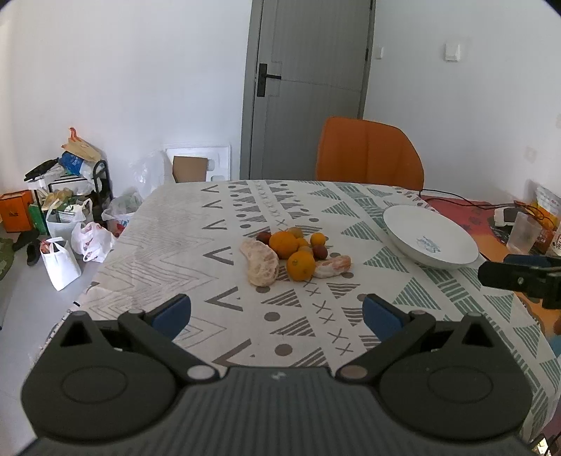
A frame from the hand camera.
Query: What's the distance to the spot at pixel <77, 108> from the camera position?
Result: Around 50.4 in.
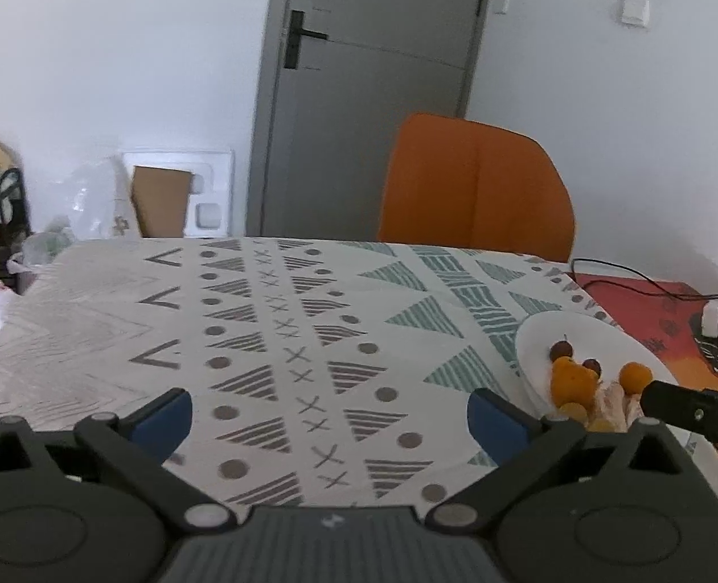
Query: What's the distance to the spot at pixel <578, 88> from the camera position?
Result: Around 42.5 in.
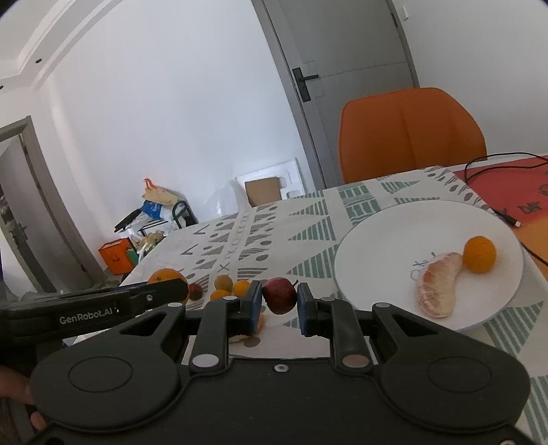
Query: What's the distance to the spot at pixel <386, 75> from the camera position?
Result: Around 53.1 in.
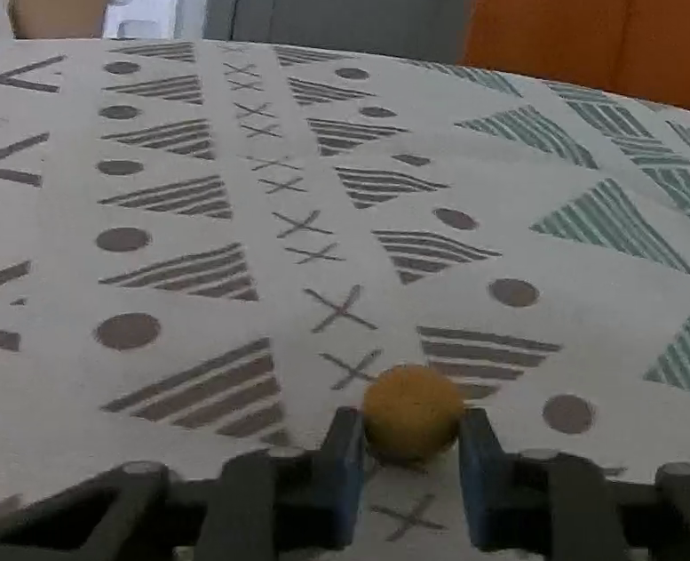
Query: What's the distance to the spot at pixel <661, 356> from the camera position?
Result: Around 8.6 in.
